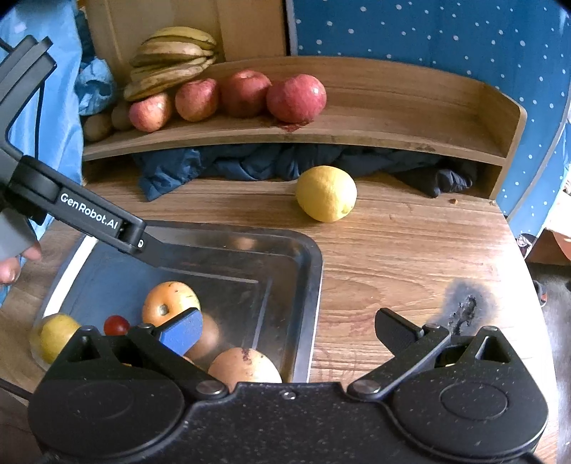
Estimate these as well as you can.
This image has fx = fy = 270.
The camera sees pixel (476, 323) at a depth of 18.4 cm.
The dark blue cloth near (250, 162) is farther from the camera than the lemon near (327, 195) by 8.1 cm.
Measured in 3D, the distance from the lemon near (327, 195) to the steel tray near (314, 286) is 8.4 cm.
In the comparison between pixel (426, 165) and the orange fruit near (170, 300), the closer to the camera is the orange fruit near (170, 300).
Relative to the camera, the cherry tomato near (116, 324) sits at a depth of 19.0 cm.
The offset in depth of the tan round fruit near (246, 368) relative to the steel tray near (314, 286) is -6.6 cm.
